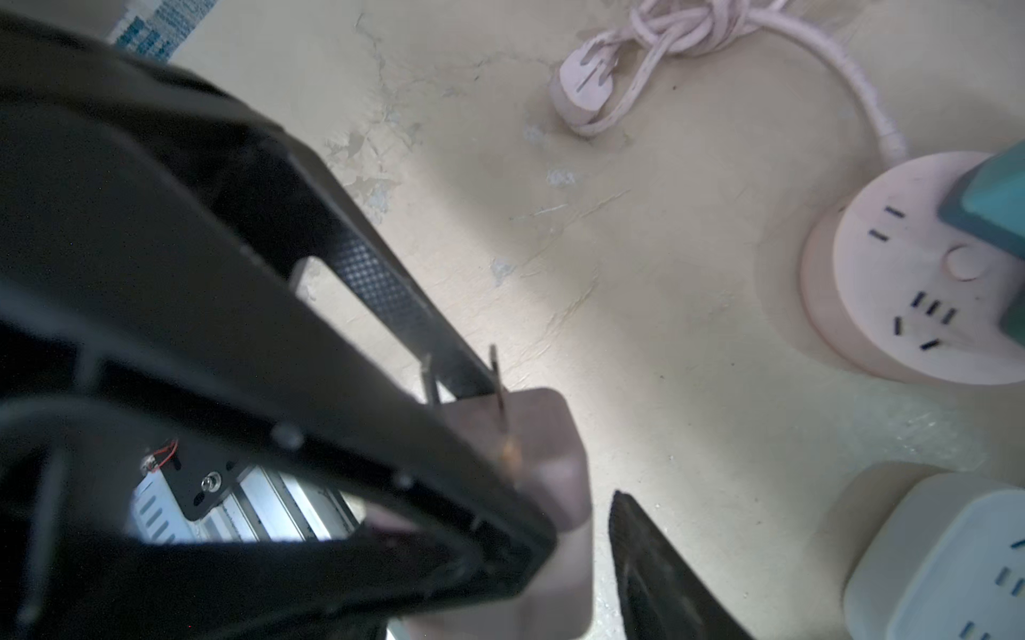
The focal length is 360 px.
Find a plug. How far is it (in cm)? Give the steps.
Position in the image: (582, 83)
Endpoints: (560, 115), (613, 44)
Span in the image = √((613 − 560)² + (115 − 44)²) = 89 px
Physical span ≈ 5.5 cm
Depth = focal length × physical span / span in the image = 360 × 5.5 / 89 = 22.2 cm
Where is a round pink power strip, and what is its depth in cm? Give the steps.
Position in the image: (909, 289)
Endpoints: (912, 160), (912, 381)
Span in the image = 381 − 160 = 221 px
Physical span ≈ 9.7 cm
Depth = focal length × physical span / span in the image = 360 × 9.7 / 221 = 15.8 cm
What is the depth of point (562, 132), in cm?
24.2
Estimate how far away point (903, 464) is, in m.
0.180
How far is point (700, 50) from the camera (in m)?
0.215
